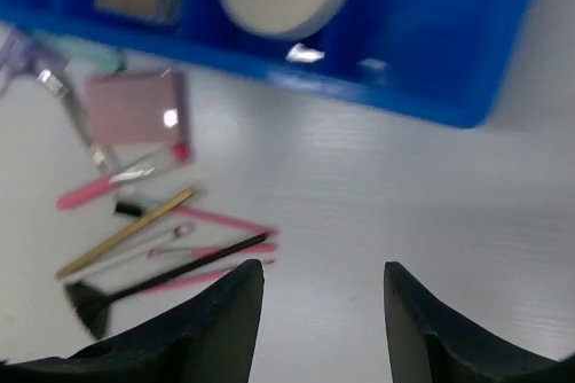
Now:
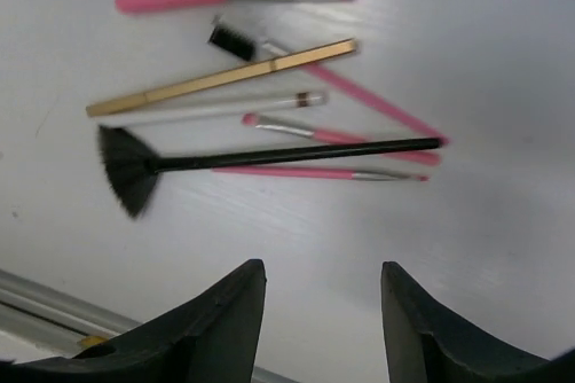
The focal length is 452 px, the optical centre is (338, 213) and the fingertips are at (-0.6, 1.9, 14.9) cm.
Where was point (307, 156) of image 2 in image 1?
[195, 266]
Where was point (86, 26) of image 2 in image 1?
[44, 225]
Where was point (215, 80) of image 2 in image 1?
[123, 235]
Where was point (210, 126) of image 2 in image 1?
[131, 265]
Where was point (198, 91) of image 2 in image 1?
[117, 243]
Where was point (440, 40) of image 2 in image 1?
[247, 171]
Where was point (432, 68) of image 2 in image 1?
[248, 188]
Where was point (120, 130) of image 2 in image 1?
[78, 284]
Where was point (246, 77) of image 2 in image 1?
[139, 228]
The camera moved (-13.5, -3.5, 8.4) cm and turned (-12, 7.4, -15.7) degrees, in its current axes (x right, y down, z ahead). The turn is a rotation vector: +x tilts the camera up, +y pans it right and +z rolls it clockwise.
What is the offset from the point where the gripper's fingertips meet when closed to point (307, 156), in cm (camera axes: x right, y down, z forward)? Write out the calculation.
In image 1: (195, 266)
Lens distortion: small
Corrected for the turn = (195, 266) rotated by (12, -7.4, 15.7) degrees = (131, 121)
Disparity in x = 131 - 307 = -176 px
Pixels from centre = 131 - 338 = -207 px
Depth = (focal length * move right - pixels from centre * move ahead) / disparity = (452 * (-13.5) - (-207) * 8.4) / (-176) = (-6102 - (-1738.8)) / (-176) = -4363.2 / (-176) = 24.8 cm
Right of the camera = (x - centre x) * depth / focal length = (307 - 338) * 24.8 / 452 = -1.7 cm
Down from the camera = (y - centre y) * depth / focal length = (156 - 213) * 24.8 / 452 = -3.1 cm
Offset = (right, down, depth) - fingertips = (-1.7, -3.1, 24.8) - (-0.6, 1.9, 14.9) = (-1.1, -5.0, 9.9) cm
Between the fingers? no
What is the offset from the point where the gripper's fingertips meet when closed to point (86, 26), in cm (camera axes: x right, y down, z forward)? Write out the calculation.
In image 1: (44, 225)
Lens distortion: small
Corrected for the turn = (44, 225) rotated by (12, -7.4, 15.7) degrees = (-37, 25)
Disparity in x = -37 - 86 = -123 px
Pixels from centre = -37 - 338 = -375 px
Depth = (focal length * move right - pixels from centre * move ahead) / disparity = (452 * (-13.5) - (-375) * 8.4) / (-123) = (-6102 - (-3150)) / (-123) = -2952 / (-123) = 24.0 cm
Right of the camera ~ -13.6 cm
Down from the camera ~ -10.0 cm
Offset = (right, down, depth) - fingertips = (-13.6, -10.0, 24.0) - (-0.6, 1.9, 14.9) = (-13.0, -11.9, 9.1) cm
Between the fingers? no
